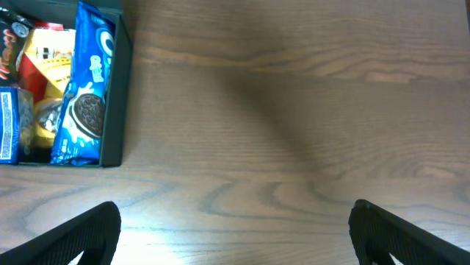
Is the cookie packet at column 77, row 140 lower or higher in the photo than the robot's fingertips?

higher

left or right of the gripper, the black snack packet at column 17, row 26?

left

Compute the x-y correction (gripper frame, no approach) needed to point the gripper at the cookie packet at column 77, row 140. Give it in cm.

left: 16.5 cm; down: 4.2 cm

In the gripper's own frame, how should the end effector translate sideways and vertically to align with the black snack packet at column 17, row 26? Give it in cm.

left: 25.5 cm; up: 6.8 cm

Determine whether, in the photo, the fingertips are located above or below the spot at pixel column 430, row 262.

above

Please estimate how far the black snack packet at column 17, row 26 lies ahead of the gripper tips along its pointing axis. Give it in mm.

230 mm

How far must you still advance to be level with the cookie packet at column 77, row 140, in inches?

5.9 in

